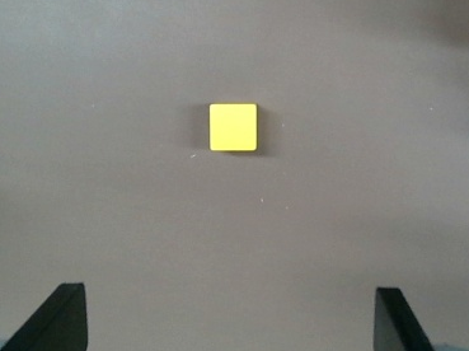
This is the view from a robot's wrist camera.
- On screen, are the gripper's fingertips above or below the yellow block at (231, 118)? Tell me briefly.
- The gripper's fingertips appear below the yellow block at (231, 118) in the photo.
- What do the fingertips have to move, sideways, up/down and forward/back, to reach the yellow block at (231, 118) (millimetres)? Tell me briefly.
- 23 mm to the left, 19 mm up and 363 mm forward.
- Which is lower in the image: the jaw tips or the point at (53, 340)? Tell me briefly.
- The point at (53, 340) is lower in the image.
